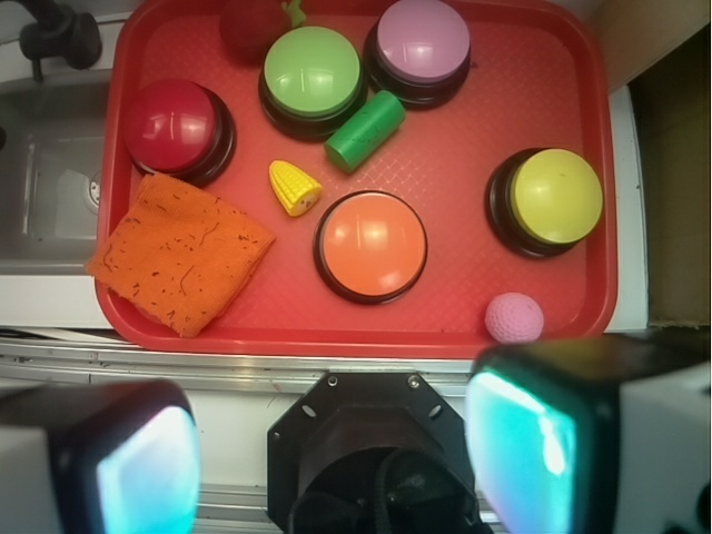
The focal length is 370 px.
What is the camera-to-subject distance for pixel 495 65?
0.971 feet

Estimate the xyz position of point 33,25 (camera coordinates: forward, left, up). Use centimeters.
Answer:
(26.6, 25.4, 20.6)

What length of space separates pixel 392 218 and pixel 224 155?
0.138m

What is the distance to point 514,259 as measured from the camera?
288mm

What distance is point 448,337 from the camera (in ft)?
0.923

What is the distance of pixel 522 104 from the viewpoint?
11.60 inches

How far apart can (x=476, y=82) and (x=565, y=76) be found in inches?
3.21

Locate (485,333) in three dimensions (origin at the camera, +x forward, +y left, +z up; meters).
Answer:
(0.284, -0.115, -0.047)

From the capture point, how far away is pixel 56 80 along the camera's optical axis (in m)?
0.295

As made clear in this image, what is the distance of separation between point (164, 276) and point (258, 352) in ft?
0.287

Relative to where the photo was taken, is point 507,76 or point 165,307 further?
point 507,76

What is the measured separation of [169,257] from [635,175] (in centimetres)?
38.9

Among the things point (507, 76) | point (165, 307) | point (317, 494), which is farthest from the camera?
point (507, 76)

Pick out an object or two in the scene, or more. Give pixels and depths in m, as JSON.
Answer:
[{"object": "cob", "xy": [295, 187], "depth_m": 0.259}]

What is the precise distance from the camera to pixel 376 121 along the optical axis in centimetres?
26.3

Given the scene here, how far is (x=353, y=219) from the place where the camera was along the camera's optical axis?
25.6 cm

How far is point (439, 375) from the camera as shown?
27.8 centimetres

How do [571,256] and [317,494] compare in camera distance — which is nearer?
[317,494]
